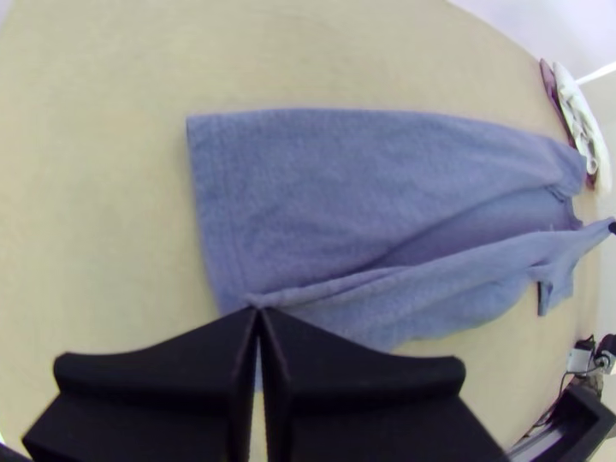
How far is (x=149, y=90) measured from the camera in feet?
0.595

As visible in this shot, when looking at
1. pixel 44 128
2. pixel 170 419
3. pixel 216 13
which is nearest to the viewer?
pixel 170 419

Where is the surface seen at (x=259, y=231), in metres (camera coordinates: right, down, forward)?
(-0.030, 0.000, 0.183)

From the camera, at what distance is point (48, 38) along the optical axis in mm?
147

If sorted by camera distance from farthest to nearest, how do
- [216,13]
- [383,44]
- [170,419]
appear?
[383,44] → [216,13] → [170,419]

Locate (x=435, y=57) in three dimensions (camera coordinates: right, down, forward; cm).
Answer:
(16.2, -20.5, 28.8)

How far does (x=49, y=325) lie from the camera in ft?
0.469

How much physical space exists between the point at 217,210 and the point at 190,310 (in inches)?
2.79

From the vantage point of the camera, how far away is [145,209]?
0.578 ft

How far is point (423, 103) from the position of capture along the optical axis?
0.878ft

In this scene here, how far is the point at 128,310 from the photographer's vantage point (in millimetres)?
167

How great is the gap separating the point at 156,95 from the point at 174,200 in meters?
0.085

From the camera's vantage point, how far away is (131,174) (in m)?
0.174

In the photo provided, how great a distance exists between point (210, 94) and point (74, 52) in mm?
139

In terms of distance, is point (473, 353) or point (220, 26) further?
point (473, 353)

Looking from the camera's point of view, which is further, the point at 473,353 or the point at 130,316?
the point at 473,353

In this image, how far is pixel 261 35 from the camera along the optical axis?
21.6 cm

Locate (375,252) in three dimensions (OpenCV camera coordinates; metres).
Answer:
(0.048, 0.015, 0.205)

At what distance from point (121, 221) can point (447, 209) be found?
0.884 ft

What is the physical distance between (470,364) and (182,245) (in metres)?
0.315

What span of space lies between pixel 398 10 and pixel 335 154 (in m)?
0.243

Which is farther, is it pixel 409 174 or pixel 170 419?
pixel 409 174

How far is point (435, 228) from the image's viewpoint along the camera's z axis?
0.810 ft
